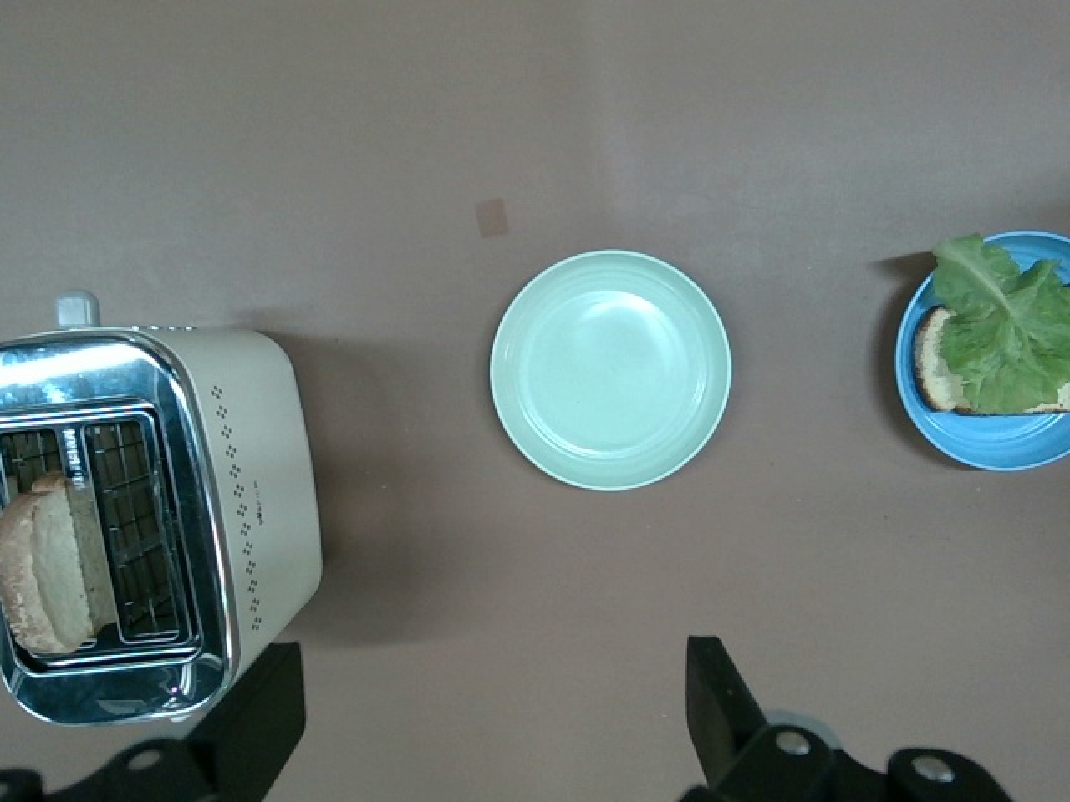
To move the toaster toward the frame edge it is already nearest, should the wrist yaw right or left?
right
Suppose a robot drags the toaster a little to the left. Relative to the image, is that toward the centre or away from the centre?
away from the centre
